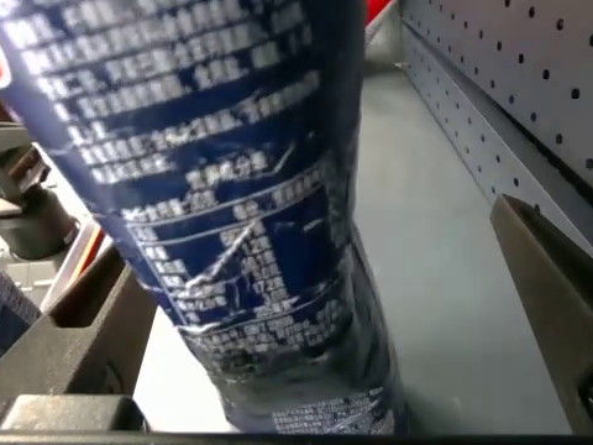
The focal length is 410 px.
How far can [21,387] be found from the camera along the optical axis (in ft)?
0.219

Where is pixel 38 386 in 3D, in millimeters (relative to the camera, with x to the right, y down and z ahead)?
(-42, 27, 67)

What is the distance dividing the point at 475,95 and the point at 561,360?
251mm

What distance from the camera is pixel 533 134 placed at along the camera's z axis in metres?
0.237

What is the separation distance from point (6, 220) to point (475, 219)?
0.530 metres

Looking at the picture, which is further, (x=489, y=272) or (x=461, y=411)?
(x=489, y=272)

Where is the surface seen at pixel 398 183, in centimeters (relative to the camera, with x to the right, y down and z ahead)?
(8.0, -3.1, 31.5)

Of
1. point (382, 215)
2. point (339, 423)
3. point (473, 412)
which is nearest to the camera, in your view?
point (339, 423)

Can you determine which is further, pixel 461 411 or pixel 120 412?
pixel 461 411

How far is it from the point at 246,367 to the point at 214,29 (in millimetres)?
56

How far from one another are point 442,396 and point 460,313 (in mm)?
49

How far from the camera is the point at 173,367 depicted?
8.98 inches

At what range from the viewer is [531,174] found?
0.219 m

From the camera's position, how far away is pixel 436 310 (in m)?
0.226

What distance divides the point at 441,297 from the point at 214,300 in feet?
0.651

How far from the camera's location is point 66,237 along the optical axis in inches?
21.24

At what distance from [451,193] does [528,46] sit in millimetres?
105

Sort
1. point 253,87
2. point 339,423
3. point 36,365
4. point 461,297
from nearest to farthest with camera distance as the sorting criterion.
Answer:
point 253,87
point 36,365
point 339,423
point 461,297

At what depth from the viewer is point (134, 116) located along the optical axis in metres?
0.043

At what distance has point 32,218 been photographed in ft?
1.646

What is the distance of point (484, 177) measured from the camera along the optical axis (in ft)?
0.915

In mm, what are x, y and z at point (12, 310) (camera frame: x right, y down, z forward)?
(-106, 33, 151)

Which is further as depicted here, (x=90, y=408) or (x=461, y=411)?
(x=461, y=411)
